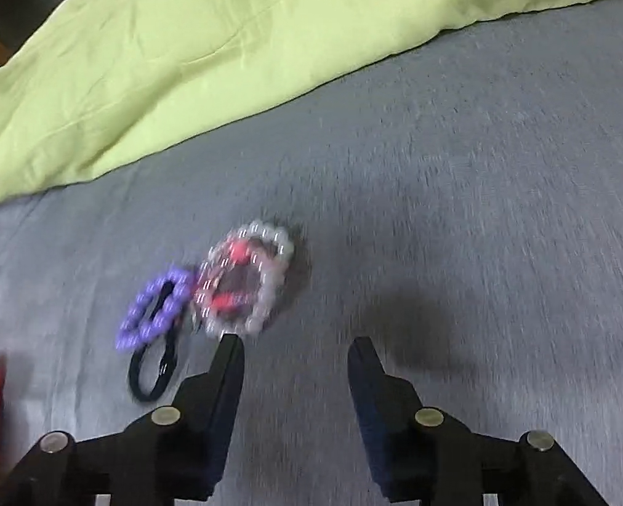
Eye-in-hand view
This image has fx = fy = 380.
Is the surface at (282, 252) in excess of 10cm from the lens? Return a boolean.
true
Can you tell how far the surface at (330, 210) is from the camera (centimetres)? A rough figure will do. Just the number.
18
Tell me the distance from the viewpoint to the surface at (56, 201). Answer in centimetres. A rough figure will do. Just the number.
33
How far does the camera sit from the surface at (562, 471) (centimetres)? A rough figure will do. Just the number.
6
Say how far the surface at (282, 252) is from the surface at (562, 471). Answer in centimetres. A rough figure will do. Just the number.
14
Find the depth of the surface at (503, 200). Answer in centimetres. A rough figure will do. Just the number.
15
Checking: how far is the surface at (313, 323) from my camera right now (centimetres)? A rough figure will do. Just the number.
16
